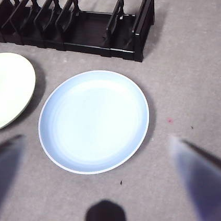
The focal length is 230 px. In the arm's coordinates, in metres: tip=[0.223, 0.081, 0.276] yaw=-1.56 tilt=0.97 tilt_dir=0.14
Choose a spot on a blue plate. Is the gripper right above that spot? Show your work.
Blue plate: at (94, 121)
Going straight down, the gripper lands at: (132, 210)
Error right in the image ≈ -0.061 m
Error up in the image ≈ 0.152 m
Image right, in the arm's axes = (cos(yaw), sin(yaw)) = (cos(-1.56), sin(-1.56)) = (0.011, -1.000)
Image up, in the arm's axes = (-sin(yaw), cos(yaw)) = (1.000, 0.011)
Move = error right * image right + error up * image up = -0.061 * (0.011, -1.000) + 0.152 * (1.000, 0.011) = (0.151, 0.063) m
Goal = tip + move = (0.223, 0.081) + (0.151, 0.063) = (0.374, 0.144) m
Length of the move = sqrt(0.151^2 + 0.063^2) = 0.164 m
Lined up (within 0.02 m)? 0.164 >= 0.02, so no
